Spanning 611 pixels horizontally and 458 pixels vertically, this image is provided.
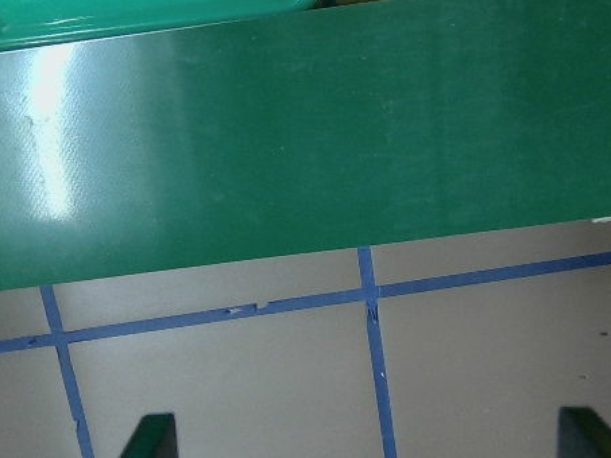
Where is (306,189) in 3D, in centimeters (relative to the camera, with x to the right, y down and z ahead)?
(0.1, -2.5, 39.0)

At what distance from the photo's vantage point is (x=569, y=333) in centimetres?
48.9

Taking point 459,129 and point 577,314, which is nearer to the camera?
point 459,129

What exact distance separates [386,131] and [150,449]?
0.283 m

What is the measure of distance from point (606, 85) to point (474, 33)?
8.6 cm

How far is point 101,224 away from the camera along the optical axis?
1.309ft

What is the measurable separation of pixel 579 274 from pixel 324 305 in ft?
0.642

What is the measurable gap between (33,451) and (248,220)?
295 millimetres

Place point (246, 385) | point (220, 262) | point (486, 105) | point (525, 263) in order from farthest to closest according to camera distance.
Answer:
point (246, 385) > point (525, 263) > point (220, 262) > point (486, 105)

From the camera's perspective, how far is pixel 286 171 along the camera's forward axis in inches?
15.28

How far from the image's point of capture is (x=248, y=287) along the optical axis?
1.590ft

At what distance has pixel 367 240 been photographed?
396 millimetres

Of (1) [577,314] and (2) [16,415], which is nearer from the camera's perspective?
(1) [577,314]

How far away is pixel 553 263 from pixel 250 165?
0.248 m

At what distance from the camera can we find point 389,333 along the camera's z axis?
0.492 meters

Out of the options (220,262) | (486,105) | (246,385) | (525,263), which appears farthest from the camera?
(246,385)

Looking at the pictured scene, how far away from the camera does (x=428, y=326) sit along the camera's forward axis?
48.9cm

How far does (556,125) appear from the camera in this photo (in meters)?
0.377

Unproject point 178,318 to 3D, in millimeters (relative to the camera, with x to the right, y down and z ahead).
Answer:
(-98, 69, 492)

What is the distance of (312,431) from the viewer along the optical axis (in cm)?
51.5

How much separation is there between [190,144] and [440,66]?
15.9 cm

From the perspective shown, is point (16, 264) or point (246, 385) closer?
point (16, 264)

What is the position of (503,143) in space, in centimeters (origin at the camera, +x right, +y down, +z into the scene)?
(12.1, -5.2, 38.0)
